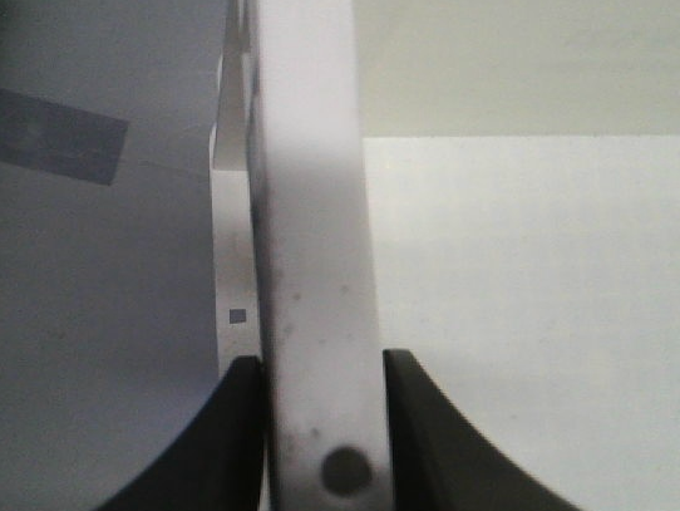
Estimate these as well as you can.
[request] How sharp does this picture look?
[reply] It looks soft and blurry, especially on the pale bar close to the camera.
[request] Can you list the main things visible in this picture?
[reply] A long pale bar, two dark gripper fingers, and white and grey flat surfaces
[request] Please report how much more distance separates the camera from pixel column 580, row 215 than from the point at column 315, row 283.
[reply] 250 mm.
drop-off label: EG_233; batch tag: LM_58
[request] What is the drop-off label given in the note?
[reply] EG_233
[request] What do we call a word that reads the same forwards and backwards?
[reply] A word that reads the same in both directions is called a palindrome.
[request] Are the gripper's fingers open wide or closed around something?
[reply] They look closed around the pale bar
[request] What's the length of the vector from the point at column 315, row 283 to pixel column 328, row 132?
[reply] 24 mm.
